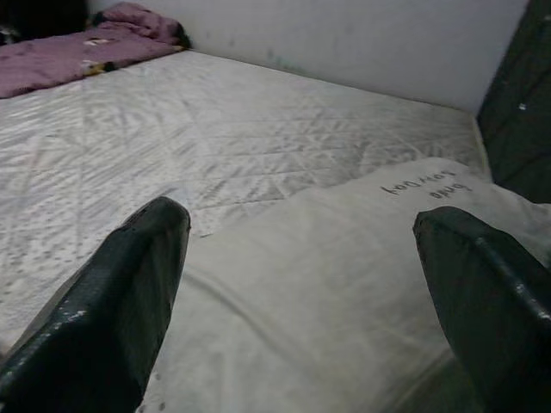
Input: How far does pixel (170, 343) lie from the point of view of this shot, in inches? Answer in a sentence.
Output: The z-distance from the camera to pixel (170, 343) is 13.7 inches.
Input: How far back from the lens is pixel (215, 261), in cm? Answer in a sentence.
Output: Pixel (215, 261) has a depth from the camera of 39.2 centimeters.
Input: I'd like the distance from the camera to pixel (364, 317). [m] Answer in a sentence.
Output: The estimated depth of pixel (364, 317) from the camera is 0.323 meters.
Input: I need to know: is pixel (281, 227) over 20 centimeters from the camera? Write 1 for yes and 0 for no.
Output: 1
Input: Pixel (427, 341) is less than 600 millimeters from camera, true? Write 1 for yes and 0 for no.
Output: 1
